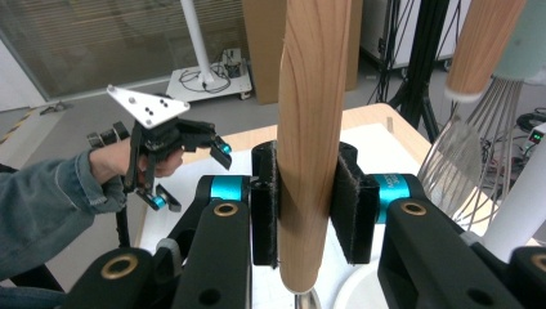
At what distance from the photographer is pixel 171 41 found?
2.411 m

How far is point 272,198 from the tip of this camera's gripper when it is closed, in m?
0.037

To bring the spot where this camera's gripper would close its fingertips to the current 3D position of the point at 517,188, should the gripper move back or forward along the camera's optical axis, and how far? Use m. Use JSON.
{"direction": "forward", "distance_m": 0.039}

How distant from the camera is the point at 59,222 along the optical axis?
1.409 ft

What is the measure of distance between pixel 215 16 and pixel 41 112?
1.686 m

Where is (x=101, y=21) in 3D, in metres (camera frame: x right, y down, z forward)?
(-1.374, -1.058, 2.216)

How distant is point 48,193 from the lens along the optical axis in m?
0.416

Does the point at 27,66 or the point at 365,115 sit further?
the point at 27,66

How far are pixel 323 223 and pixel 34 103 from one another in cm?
316.8

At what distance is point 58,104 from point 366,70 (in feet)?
8.514

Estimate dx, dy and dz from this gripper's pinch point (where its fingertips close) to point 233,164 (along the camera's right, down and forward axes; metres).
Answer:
(-0.091, 0.015, 0.469)

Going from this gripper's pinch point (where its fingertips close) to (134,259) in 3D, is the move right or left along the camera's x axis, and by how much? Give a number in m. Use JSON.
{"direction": "left", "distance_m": 0.036}

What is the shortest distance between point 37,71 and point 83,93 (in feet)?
1.133

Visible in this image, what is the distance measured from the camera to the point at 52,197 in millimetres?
417

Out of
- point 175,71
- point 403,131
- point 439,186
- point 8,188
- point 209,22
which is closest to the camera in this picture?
point 439,186

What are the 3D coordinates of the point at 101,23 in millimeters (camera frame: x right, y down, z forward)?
(-1381, -1043, 2228)

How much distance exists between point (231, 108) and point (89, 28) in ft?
4.492

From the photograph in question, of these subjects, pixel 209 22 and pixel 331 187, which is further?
pixel 209 22

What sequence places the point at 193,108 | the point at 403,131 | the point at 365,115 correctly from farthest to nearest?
the point at 193,108 → the point at 365,115 → the point at 403,131

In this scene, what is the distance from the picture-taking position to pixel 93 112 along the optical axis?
2.263 meters

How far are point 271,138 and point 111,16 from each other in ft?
7.481

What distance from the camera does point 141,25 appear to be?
89.99 inches

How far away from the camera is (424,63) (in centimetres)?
125.8

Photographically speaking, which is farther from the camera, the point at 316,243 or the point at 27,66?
the point at 27,66

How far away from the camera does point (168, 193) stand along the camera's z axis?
34.7cm

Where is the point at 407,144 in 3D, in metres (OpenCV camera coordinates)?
(0.278, -0.018, 0.577)

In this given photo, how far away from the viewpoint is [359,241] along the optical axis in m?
0.081
